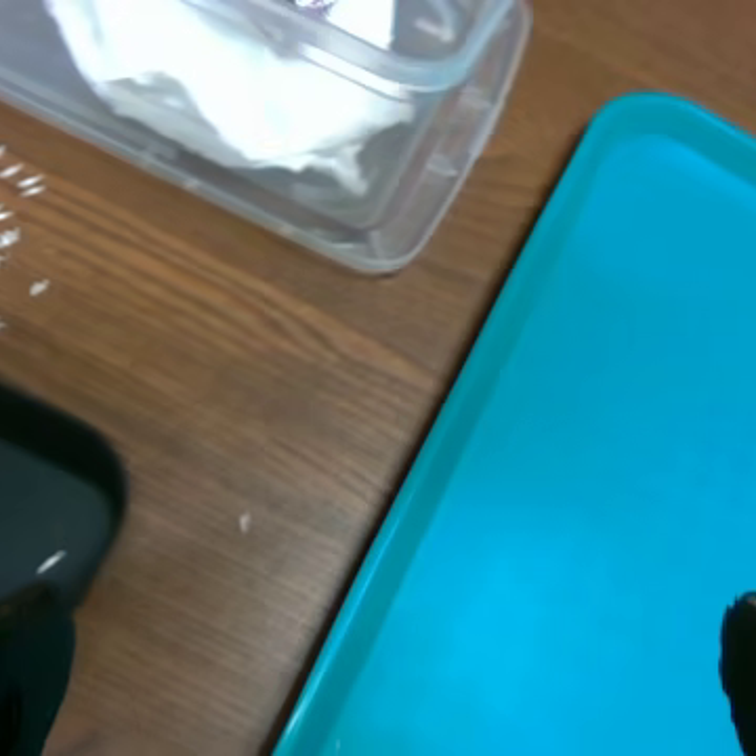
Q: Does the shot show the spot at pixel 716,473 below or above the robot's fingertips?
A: above
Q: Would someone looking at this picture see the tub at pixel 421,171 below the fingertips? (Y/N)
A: N
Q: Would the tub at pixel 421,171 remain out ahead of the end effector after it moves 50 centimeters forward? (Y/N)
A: N
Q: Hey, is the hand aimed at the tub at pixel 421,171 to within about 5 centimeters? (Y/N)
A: Y
